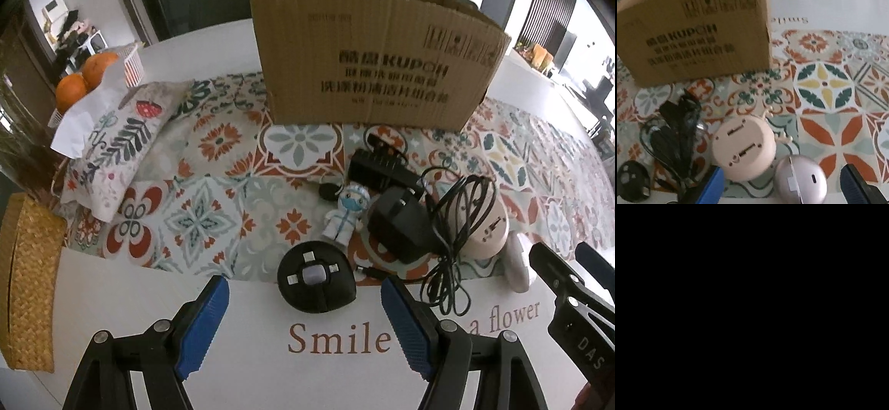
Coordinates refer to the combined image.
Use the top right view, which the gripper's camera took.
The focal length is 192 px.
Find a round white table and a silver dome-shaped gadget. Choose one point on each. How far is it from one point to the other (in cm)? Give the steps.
Round white table: pixel (872, 6), depth ~ 42.0 cm
Silver dome-shaped gadget: pixel (801, 189), depth ~ 16.3 cm
Difference across the image ~ 43.7 cm
Depth difference = 42.0 - 16.3 = 25.7 cm
Straight-line distance = sqrt(difference across the image**2 + depth difference**2) = sqrt(43.7**2 + 25.7**2) = 50.7 cm
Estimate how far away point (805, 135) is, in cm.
22.4
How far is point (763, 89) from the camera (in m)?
0.26
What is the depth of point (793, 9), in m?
0.39
